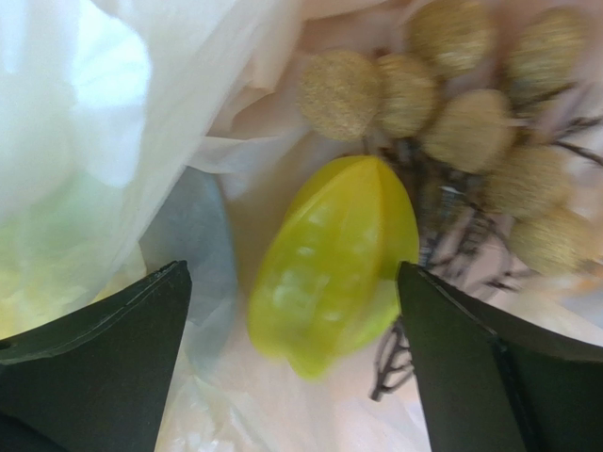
The spot at pixel <62, 392> and the spot at pixel <64, 130>: which is further from the camera?
The spot at pixel <64, 130>
Estimate the camera's range to the spot at pixel <436, 128>.
About 5.1 in
what depth is the spot at pixel <32, 170> at
About 5.2 in
What depth would a depth sensor at the camera report for the spot at pixel <3, 88>?
About 4.9 in
